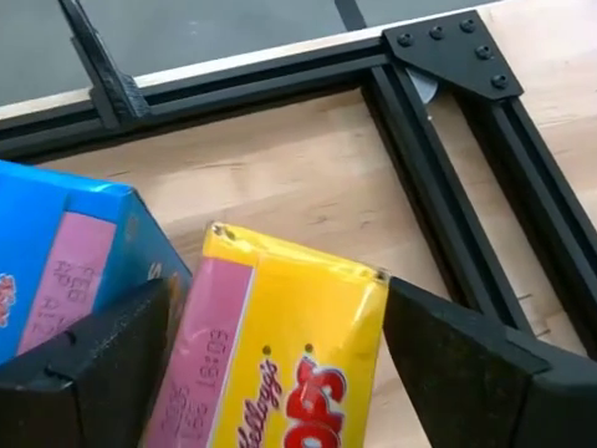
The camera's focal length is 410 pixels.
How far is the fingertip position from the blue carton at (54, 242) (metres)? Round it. 0.06 metres
